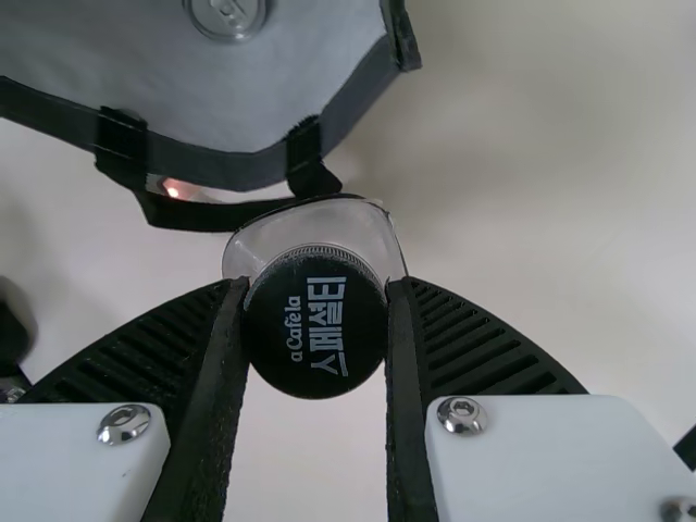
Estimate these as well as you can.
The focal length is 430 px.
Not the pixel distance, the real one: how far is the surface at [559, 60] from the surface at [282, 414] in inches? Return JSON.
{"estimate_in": 14.0}

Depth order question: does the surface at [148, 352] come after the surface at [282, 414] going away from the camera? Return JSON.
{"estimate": false}

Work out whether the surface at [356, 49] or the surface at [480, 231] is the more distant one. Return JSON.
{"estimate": "surface at [480, 231]"}

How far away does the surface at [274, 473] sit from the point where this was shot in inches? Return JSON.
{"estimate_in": 12.3}

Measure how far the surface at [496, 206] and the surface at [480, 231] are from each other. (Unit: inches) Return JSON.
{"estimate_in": 0.9}

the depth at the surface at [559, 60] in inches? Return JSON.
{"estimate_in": 13.5}

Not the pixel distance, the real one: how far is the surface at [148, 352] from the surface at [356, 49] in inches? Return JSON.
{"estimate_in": 8.2}

